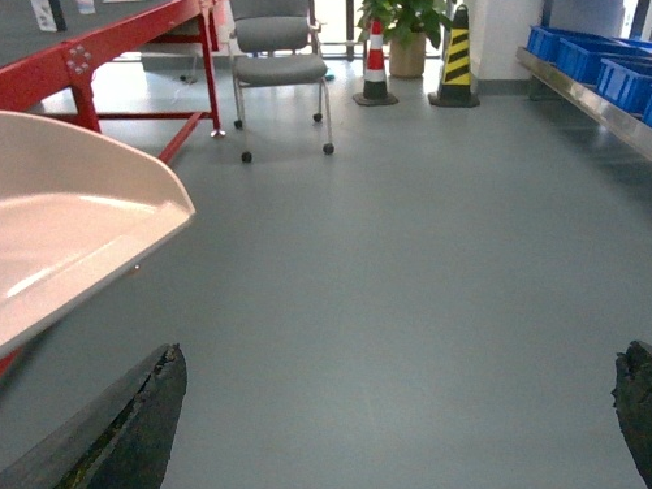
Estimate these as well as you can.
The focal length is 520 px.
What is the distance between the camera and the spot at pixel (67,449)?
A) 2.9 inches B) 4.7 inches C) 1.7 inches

A)

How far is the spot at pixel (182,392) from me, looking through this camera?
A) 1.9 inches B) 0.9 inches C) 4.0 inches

C)

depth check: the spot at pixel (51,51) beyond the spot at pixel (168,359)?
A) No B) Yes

B)

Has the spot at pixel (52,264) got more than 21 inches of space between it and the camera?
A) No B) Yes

A)

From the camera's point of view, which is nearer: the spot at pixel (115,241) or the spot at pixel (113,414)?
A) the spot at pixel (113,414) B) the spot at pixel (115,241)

A)

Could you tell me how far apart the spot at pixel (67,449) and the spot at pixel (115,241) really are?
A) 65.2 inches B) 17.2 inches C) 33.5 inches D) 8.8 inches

D)

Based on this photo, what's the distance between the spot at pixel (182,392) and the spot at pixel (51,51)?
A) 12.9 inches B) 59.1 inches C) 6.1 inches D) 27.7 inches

B)

